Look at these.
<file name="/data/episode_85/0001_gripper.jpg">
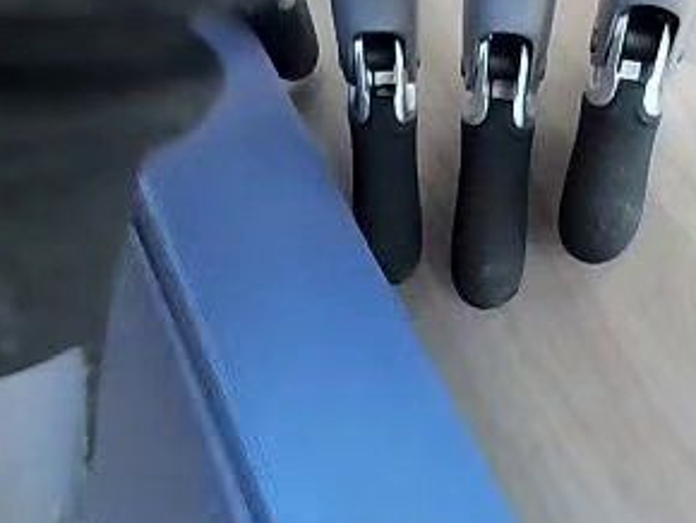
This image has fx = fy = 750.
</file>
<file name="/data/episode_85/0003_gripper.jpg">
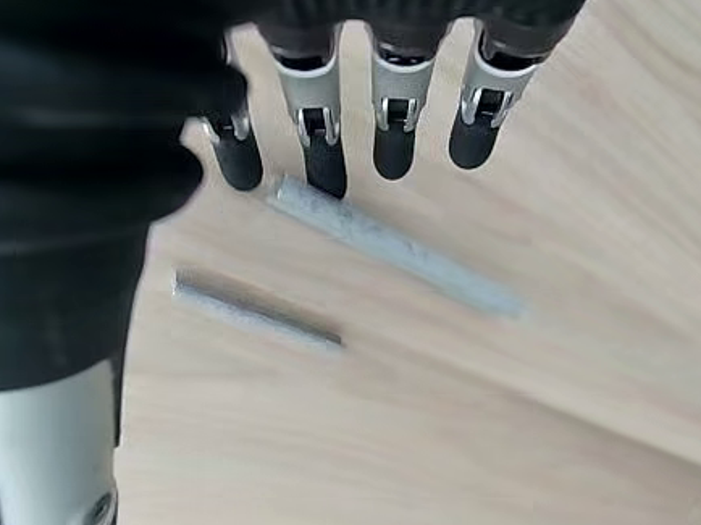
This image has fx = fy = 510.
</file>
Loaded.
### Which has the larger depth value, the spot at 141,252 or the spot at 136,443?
The spot at 136,443.

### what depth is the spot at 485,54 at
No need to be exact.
5in.

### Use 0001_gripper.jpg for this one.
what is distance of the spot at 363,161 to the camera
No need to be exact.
6in.

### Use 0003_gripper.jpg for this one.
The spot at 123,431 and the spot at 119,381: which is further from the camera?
The spot at 123,431.

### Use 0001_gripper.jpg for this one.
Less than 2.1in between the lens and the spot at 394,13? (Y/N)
N.

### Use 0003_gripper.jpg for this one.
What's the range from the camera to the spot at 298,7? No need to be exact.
3in.

